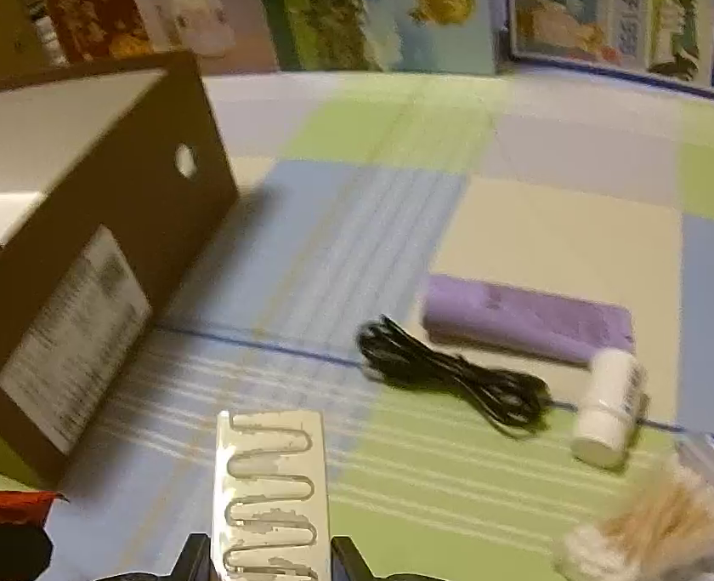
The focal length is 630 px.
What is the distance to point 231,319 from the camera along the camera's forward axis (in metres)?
0.355

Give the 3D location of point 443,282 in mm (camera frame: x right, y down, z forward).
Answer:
(43, -4, 313)

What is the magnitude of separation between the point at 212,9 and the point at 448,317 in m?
0.411

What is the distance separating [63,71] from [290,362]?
26.5 cm

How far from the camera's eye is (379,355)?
305 millimetres

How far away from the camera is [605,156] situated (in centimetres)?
43.0

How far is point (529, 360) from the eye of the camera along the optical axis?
0.308m

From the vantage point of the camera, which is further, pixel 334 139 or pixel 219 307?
pixel 334 139

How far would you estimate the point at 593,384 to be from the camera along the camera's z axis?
10.63 inches

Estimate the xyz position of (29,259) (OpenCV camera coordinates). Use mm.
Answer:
(-142, -17, 253)

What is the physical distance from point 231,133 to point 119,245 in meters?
0.228

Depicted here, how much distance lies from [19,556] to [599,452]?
0.748 ft

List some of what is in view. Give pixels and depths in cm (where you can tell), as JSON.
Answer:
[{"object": "purple tube", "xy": [525, 320], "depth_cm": 30.0}, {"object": "coiled black cable", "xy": [450, 375]}, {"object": "open box", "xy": [99, 253], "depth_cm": 29.9}, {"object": "white slotted plastic holder", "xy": [270, 481], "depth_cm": 12.8}, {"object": "small white bottle", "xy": [610, 406], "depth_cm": 25.7}]

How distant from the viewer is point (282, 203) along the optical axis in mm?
429

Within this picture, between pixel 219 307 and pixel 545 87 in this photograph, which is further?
pixel 545 87

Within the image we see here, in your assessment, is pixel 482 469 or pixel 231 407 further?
pixel 231 407

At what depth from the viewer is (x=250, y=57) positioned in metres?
0.583

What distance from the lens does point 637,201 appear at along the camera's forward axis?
39.0 cm
